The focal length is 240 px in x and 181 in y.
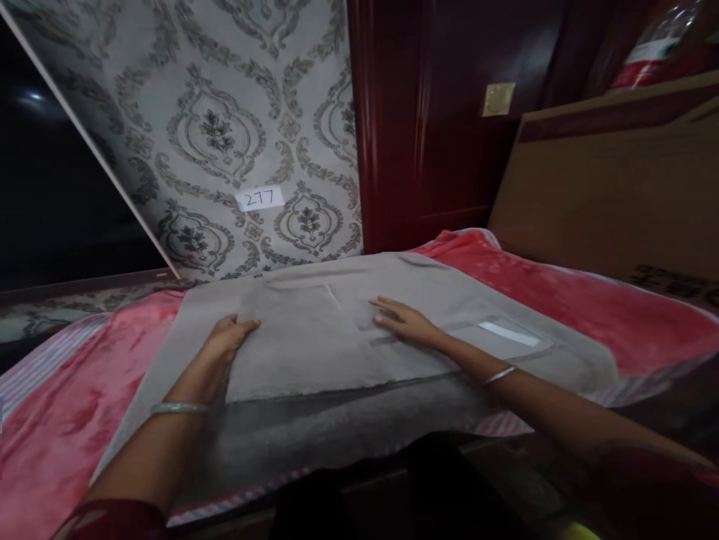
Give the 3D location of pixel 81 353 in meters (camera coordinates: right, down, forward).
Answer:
(-0.638, 0.252, 0.439)

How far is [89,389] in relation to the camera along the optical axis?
1.186 feet

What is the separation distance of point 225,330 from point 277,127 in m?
0.624

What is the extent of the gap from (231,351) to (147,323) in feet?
1.353

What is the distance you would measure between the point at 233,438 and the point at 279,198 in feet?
2.236

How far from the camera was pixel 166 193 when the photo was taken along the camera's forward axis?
0.535 m

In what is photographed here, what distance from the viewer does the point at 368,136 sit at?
0.652 m

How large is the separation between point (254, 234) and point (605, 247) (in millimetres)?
850

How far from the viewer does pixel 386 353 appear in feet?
1.456

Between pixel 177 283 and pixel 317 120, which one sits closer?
pixel 317 120

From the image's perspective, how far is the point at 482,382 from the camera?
0.361 meters

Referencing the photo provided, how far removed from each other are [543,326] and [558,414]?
0.932ft

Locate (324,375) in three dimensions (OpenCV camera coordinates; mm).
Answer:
(-55, 208, 361)

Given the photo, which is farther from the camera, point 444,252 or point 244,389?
point 444,252

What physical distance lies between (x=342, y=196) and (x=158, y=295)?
0.686 meters

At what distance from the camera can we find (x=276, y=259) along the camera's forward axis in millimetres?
766

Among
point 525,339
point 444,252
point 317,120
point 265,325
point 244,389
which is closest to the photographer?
point 244,389

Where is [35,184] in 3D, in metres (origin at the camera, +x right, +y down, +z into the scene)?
(-2.365, -0.831, 1.339)

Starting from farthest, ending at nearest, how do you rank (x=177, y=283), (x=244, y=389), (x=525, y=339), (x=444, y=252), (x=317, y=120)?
1. (x=444, y=252)
2. (x=177, y=283)
3. (x=317, y=120)
4. (x=525, y=339)
5. (x=244, y=389)

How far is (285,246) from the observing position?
75.4cm

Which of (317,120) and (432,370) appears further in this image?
(317,120)

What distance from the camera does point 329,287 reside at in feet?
2.166

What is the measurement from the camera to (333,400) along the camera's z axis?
0.359m
